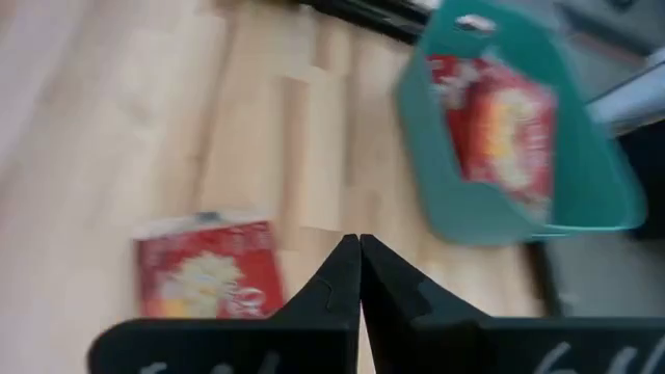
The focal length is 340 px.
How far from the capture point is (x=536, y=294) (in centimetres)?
39.2

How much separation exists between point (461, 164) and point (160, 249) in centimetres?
27.8

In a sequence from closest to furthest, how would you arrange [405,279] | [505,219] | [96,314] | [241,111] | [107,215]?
[405,279] < [96,314] < [107,215] < [505,219] < [241,111]

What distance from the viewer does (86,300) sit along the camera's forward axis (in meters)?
0.229

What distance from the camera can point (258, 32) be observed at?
1.263 ft

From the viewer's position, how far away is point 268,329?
0.111 feet

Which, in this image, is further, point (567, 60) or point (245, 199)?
point (567, 60)

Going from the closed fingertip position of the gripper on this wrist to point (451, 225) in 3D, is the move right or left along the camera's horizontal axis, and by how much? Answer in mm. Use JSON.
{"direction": "right", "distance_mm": 110}

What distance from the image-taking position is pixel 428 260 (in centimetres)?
35.1

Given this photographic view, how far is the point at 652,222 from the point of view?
1711 millimetres

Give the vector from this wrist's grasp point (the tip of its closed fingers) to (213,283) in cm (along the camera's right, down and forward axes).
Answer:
(-10.2, 5.6, 15.5)

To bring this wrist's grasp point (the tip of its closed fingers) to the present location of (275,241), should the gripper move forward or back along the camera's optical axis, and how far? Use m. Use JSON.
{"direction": "forward", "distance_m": 0.188}

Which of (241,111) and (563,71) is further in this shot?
(563,71)

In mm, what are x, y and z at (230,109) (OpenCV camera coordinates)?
(-98, -77, 331)

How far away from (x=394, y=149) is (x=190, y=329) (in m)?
0.375

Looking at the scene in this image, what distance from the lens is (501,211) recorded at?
0.274 meters

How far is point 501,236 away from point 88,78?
15.78 inches

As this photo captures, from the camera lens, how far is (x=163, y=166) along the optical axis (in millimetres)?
285

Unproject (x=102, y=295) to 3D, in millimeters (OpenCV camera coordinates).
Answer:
(-160, 76, 234)

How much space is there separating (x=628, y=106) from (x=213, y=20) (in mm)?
2349

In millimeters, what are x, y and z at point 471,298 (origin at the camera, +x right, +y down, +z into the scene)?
(150, 117, 353)

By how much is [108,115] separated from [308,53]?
0.733 feet

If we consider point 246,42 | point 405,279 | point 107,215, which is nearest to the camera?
point 405,279

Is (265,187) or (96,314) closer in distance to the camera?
(96,314)

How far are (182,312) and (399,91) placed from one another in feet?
1.087

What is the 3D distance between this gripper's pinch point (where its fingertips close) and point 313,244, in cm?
20.5

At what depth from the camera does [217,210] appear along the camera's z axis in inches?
11.35
